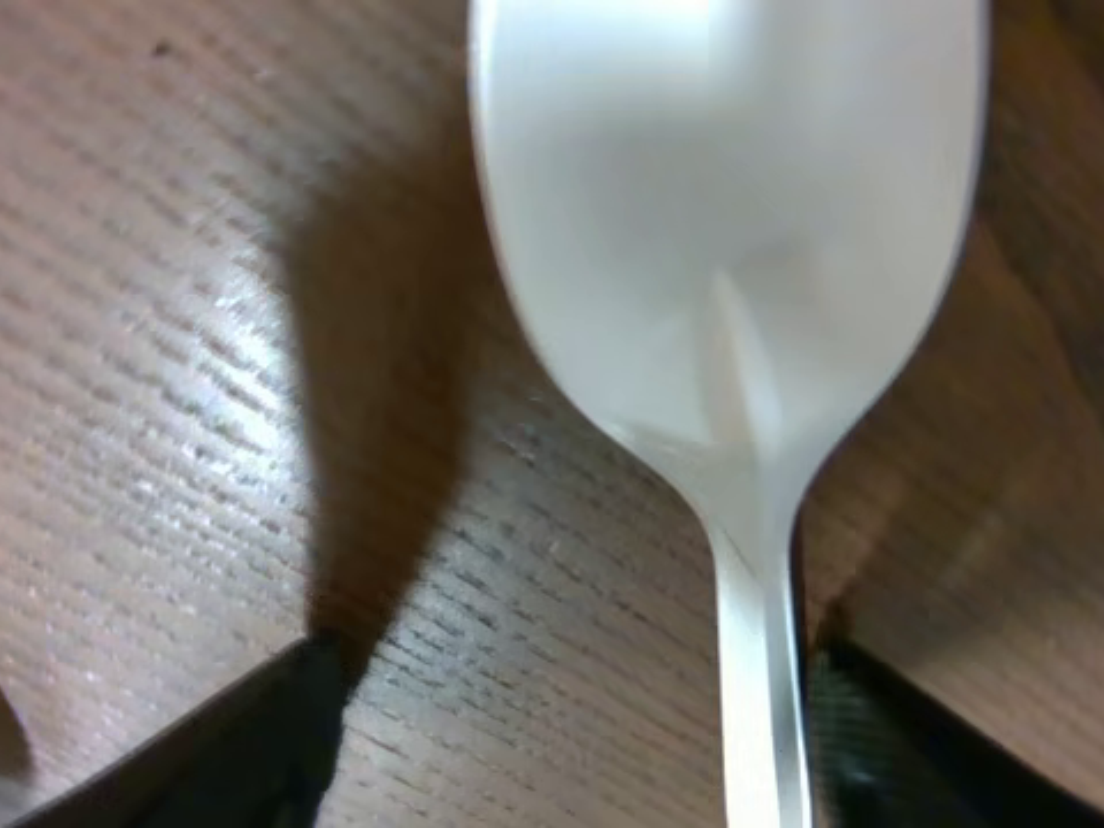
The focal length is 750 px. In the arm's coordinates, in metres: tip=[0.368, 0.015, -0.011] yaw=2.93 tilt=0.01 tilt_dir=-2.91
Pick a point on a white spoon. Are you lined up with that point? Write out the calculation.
White spoon: at (727, 141)
Going straight down, the gripper lands at: (559, 672)
Offset right in the image ≈ 0.014 m
Offset up in the image ≈ 0.065 m
Image right, in the arm's axes = (cos(yaw), sin(yaw)) = (cos(2.93), sin(2.93)) = (-0.978, 0.210)
Image up, in the arm's axes = (-sin(yaw), cos(yaw)) = (-0.210, -0.978)
Move = offset right * image right + offset up * image up = 0.014 * (-0.978, 0.210) + 0.065 * (-0.210, -0.978) = (-0.027, -0.061) m
Goal = tip + move = (0.368, 0.015) + (-0.027, -0.061) = (0.341, -0.046) m
Length of the move = sqrt((-0.027)^2 + (-0.061)^2) = 0.067 m
Lined up (within 0.02 m)? 0.067 >= 0.02, so no
